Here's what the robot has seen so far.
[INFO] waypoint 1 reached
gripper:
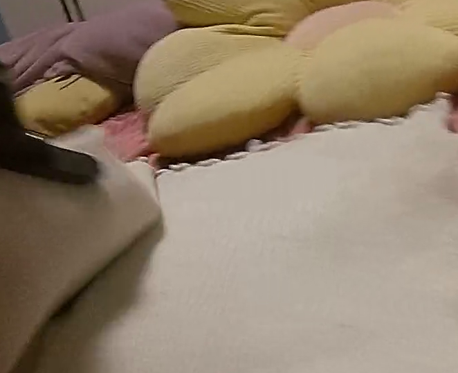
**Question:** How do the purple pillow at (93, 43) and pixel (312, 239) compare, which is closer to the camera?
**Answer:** Pixel (312, 239).

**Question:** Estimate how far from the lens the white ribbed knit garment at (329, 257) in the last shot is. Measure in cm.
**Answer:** 24.6 centimetres.

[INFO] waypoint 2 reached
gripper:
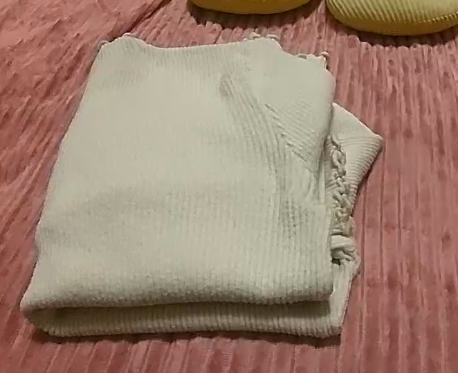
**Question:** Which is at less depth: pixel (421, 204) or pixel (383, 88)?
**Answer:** Pixel (421, 204).

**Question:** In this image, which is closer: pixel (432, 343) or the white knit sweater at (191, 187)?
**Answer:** Pixel (432, 343).

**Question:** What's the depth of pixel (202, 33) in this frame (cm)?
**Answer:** 53.9 centimetres.

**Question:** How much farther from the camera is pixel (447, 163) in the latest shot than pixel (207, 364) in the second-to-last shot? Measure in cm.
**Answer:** 16.3 centimetres.

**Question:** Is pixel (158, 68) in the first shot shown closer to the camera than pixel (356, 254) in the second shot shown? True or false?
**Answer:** False.

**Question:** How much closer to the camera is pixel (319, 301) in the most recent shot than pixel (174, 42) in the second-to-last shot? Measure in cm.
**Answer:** 37.6 centimetres.

